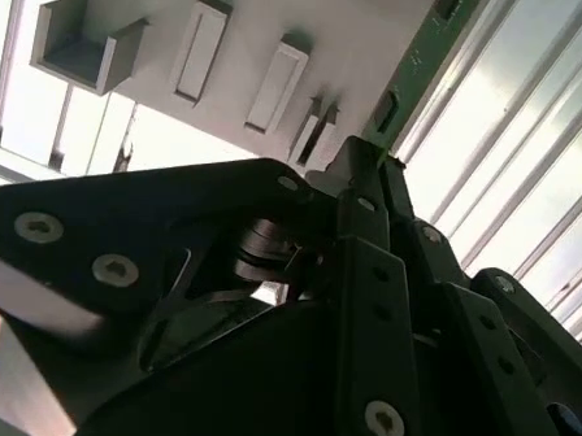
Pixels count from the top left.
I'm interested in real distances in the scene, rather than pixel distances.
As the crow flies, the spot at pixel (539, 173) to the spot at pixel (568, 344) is 0.236 meters.
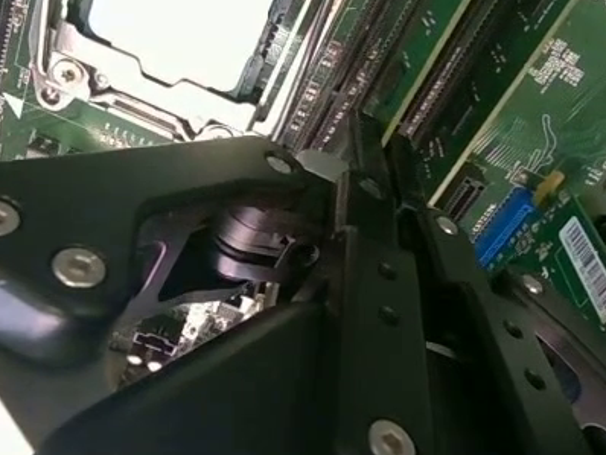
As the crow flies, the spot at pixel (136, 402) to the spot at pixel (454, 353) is 0.052 meters.
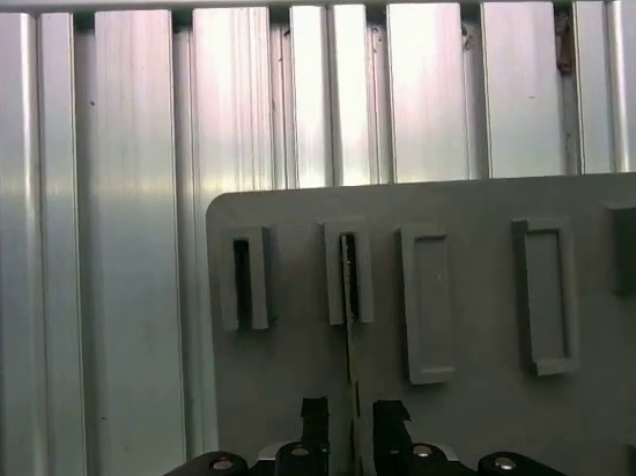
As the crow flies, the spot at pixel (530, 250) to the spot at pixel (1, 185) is 0.209 meters.
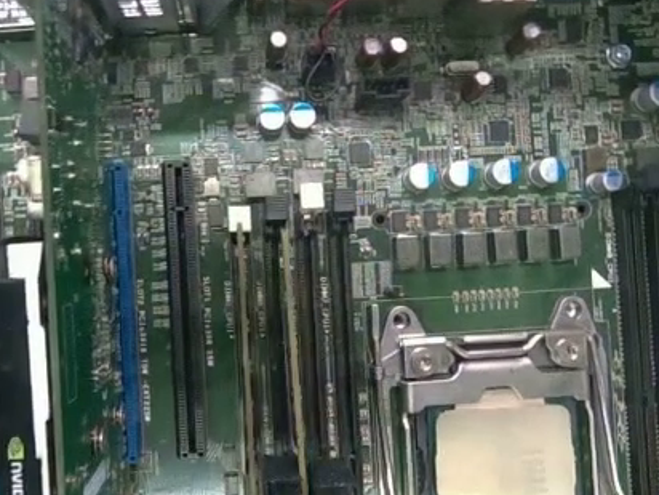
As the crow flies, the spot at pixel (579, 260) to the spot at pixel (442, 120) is 0.063 meters.
